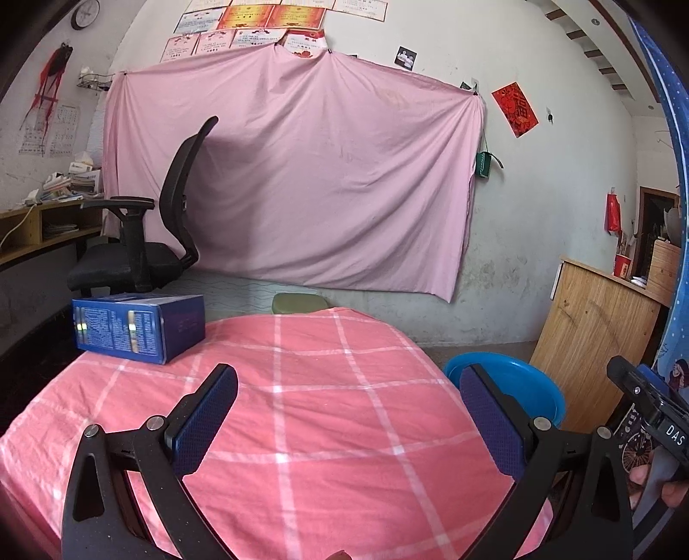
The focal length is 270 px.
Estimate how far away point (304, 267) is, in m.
1.144
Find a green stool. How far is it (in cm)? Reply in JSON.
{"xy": [285, 304], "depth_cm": 103.4}
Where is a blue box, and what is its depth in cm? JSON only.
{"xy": [142, 327], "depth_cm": 24.3}
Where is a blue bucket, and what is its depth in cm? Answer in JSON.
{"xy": [520, 380], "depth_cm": 46.3}
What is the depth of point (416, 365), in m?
0.356
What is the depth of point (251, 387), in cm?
26.3
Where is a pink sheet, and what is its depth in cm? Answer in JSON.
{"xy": [333, 173], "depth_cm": 104.6}
